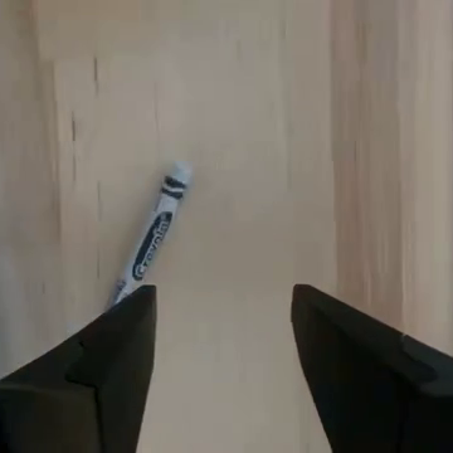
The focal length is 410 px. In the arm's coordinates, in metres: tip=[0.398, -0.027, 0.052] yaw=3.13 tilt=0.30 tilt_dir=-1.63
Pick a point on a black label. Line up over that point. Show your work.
Black label: at (160, 225)
Spot straight below the gripper: (215, 266)
Offset right in the image: about -0.022 m
Offset up in the image: about 0.017 m
Image right, in the arm's axes = (cos(yaw), sin(yaw)) = (cos(3.13), sin(3.13)) = (-1.000, 0.012)
Image up, in the arm's axes = (-sin(yaw), cos(yaw)) = (-0.012, -1.000)
Move = offset right * image right + offset up * image up = -0.022 * (-1.000, 0.012) + 0.017 * (-0.012, -1.000) = (0.022, -0.017) m
Target = tip + move = (0.398, -0.027) + (0.022, -0.017) = (0.420, -0.044) m
Distance to move = sqrt(0.022^2 + (-0.017)^2) = 0.028 m
Lined up to begin with (within 0.02 m)? 0.028 >= 0.02, so no
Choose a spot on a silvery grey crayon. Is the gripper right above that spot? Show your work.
Silvery grey crayon: at (176, 180)
Spot straight below the gripper: (215, 266)
Offset right in the image: about -0.015 m
Offset up in the image: about 0.034 m
Image right, in the arm's axes = (cos(yaw), sin(yaw)) = (cos(3.13), sin(3.13)) = (-1.000, 0.012)
Image up, in the arm's axes = (-sin(yaw), cos(yaw)) = (-0.012, -1.000)
Move = offset right * image right + offset up * image up = -0.015 * (-1.000, 0.012) + 0.034 * (-0.012, -1.000) = (0.015, -0.034) m
Target = tip + move = (0.398, -0.027) + (0.015, -0.034) = (0.413, -0.061) m
Distance to move = sqrt(0.015^2 + (-0.034)^2) = 0.037 m
Lined up (within 0.02 m)? 0.037 >= 0.02, so no
